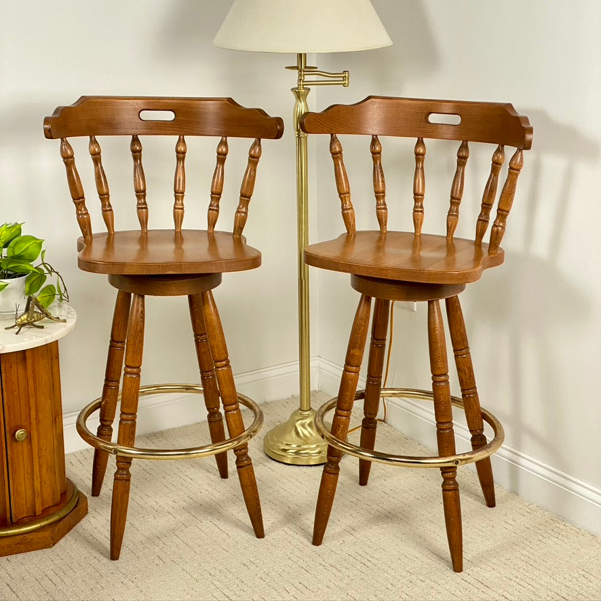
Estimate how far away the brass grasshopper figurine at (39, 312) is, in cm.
192.2
